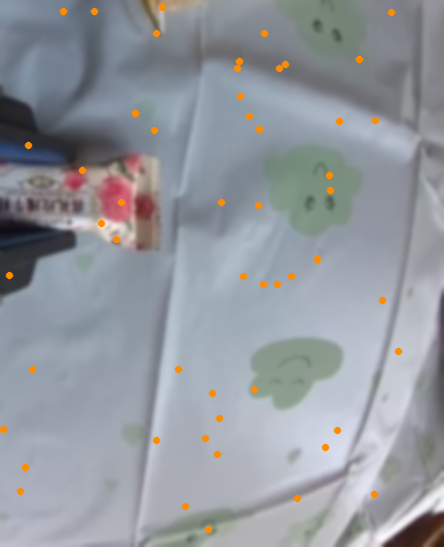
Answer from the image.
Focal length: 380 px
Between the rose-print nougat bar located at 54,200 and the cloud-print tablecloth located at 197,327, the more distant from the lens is the cloud-print tablecloth.
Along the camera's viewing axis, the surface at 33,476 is 141 mm out.
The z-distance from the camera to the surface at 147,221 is 120 mm.
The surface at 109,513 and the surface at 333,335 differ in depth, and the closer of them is the surface at 109,513.
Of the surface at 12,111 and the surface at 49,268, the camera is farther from the surface at 49,268.
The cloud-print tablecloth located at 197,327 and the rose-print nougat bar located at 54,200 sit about 86 mm from each other.
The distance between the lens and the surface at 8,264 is 77 mm.
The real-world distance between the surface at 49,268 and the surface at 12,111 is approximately 65 mm.
